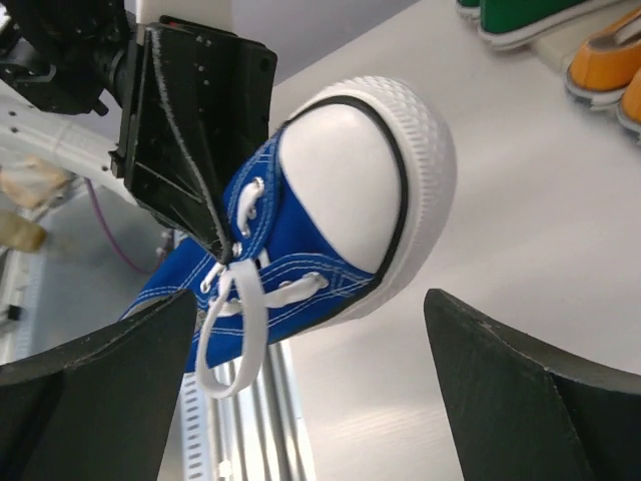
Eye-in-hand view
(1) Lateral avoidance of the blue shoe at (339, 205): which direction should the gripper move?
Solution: left
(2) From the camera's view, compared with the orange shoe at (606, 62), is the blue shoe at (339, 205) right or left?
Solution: left
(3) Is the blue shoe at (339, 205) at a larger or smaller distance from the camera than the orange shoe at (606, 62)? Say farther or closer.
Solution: closer
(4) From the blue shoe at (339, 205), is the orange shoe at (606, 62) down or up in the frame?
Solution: up
